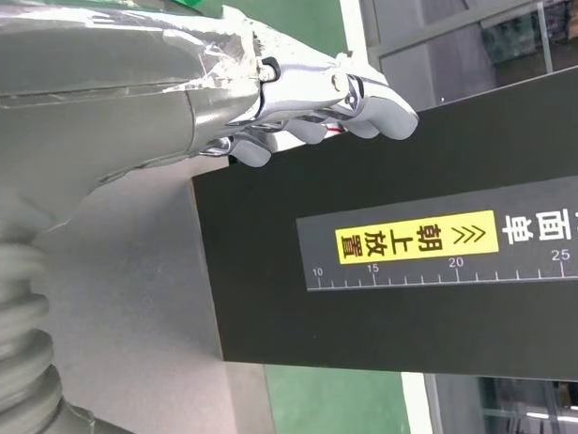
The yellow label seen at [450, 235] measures 0.021 m across.
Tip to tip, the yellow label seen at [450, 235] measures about 0.091 m.
